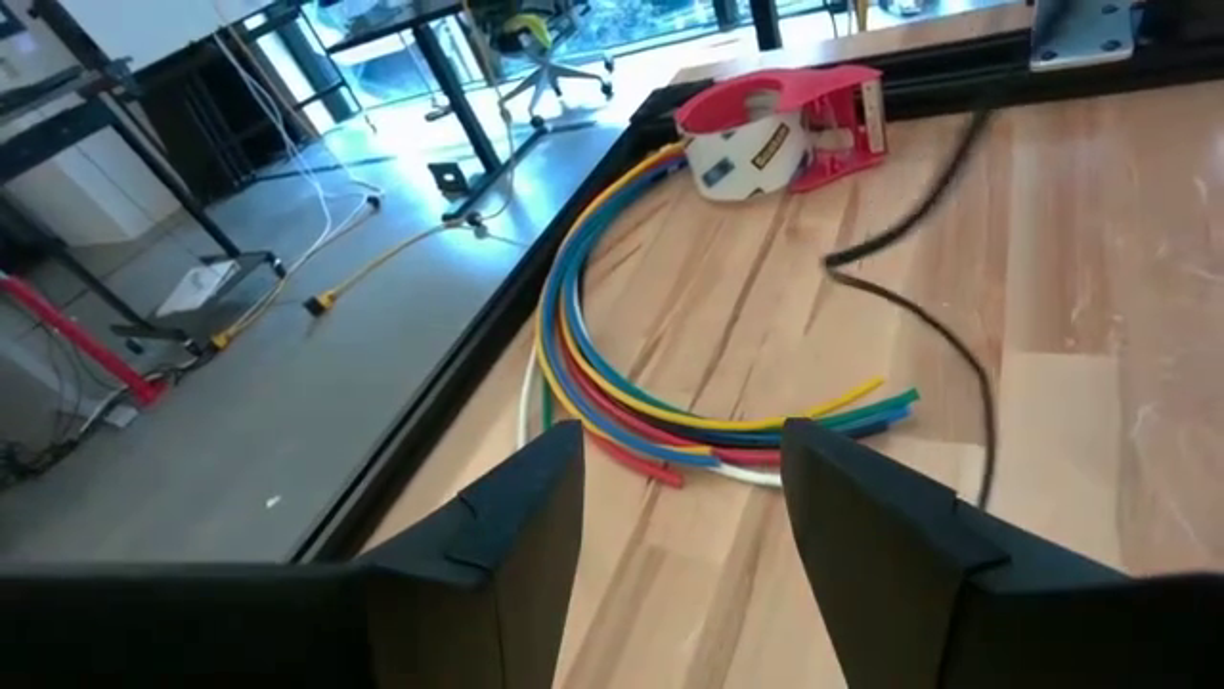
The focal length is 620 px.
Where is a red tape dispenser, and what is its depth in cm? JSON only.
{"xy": [785, 125], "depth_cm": 39.0}
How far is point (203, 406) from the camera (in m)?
2.235
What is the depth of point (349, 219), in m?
3.148
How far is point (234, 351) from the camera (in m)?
2.482
